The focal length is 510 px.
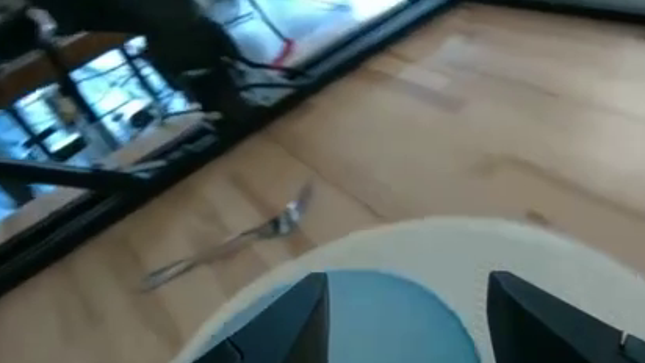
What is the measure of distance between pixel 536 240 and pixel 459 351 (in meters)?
0.139

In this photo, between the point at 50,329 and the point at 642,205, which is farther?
the point at 50,329

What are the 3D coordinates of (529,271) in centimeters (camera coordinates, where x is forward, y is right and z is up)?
(32.8, 13.9, -6.0)

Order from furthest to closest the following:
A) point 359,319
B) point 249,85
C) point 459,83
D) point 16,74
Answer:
point 16,74
point 249,85
point 459,83
point 359,319

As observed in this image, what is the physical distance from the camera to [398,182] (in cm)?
46.0

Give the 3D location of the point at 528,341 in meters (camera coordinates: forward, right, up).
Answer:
(0.083, 0.035, -0.027)

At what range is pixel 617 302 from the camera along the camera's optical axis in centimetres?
28.7

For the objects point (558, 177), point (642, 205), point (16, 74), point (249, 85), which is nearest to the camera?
point (642, 205)

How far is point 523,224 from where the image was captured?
1.193 feet

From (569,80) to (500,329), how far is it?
0.458m

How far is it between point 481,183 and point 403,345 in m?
0.180

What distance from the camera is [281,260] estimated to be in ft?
1.427

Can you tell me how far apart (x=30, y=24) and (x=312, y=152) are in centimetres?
29.2

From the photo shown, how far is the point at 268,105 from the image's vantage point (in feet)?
2.071

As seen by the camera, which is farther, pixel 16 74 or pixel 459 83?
pixel 16 74

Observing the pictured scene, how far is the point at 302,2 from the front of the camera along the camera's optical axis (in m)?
3.571

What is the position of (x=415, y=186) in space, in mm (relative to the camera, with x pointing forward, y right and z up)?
(445, 82, -5)

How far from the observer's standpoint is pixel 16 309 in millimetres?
523

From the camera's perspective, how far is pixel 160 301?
45.1cm

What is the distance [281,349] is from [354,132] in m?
0.490

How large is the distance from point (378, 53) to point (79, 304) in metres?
0.455

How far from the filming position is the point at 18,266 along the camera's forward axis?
554mm

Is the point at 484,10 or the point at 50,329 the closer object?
the point at 50,329
